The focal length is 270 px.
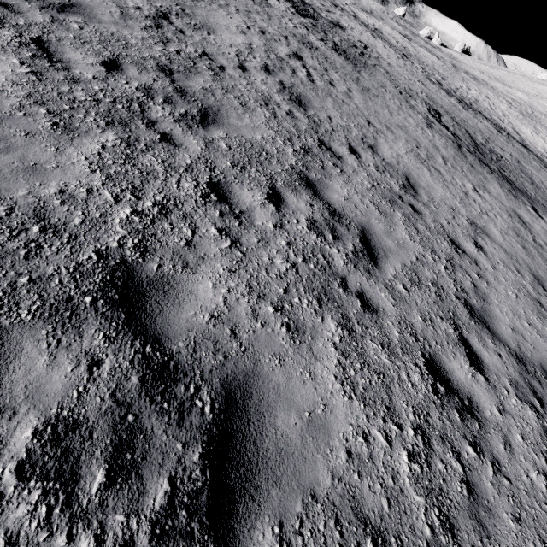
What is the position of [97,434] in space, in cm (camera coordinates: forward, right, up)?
(193, -124, -114)

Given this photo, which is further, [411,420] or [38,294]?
[411,420]

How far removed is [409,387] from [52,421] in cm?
359

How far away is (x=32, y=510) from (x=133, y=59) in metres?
7.35

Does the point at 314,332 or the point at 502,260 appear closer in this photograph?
the point at 314,332

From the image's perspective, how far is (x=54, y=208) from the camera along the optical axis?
9.57 feet

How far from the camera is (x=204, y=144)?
4867 mm

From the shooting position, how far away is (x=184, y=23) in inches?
328

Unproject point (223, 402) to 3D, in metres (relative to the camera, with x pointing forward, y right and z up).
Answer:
(2.43, -0.44, -1.14)

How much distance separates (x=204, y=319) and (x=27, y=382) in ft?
4.62

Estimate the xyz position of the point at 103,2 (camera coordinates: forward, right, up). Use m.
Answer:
(6.87, -4.26, 6.80)

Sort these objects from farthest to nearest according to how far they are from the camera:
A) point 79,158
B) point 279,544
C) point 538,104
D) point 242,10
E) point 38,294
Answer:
point 538,104 > point 242,10 > point 79,158 > point 38,294 > point 279,544

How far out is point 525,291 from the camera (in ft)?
21.5

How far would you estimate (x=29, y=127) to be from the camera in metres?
3.47

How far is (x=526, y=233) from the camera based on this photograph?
936cm

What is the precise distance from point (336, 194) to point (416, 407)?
411 cm

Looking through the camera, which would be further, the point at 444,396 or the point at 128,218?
the point at 444,396

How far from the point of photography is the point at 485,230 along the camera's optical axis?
26.2 ft

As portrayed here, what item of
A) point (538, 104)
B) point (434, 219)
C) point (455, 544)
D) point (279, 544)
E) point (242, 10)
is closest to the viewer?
point (279, 544)

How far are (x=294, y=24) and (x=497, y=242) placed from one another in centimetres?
1621

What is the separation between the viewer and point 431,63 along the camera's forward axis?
3659 centimetres

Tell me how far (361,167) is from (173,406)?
694 centimetres

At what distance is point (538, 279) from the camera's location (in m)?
7.33
